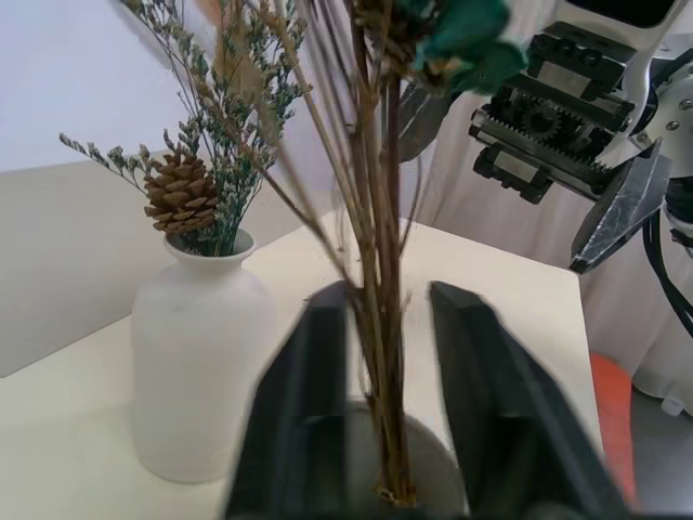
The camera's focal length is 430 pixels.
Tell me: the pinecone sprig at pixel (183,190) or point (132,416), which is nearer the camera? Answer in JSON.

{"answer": "pinecone sprig at pixel (183,190)"}

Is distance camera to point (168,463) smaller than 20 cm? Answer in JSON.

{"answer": false}

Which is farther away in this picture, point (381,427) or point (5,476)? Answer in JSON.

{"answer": "point (5,476)"}

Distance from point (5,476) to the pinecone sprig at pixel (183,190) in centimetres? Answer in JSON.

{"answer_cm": 19.2}

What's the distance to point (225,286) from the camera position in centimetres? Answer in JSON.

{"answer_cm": 21.8}

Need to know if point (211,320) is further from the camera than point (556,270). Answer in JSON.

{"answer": false}

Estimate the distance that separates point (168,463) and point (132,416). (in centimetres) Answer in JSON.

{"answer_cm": 5.6}

